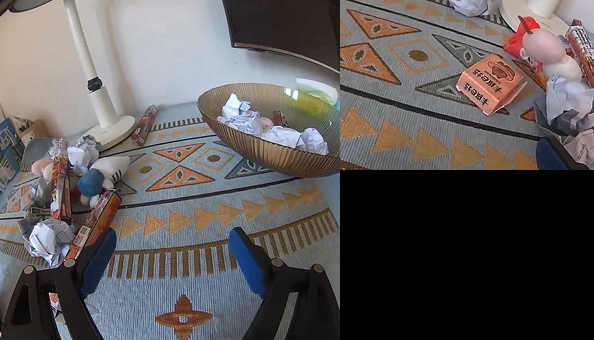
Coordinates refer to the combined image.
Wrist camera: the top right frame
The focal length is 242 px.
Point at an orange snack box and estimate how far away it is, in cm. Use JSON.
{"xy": [490, 85], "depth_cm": 19.9}
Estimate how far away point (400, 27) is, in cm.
25.9
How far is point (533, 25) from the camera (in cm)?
27.5
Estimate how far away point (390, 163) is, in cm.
14.4
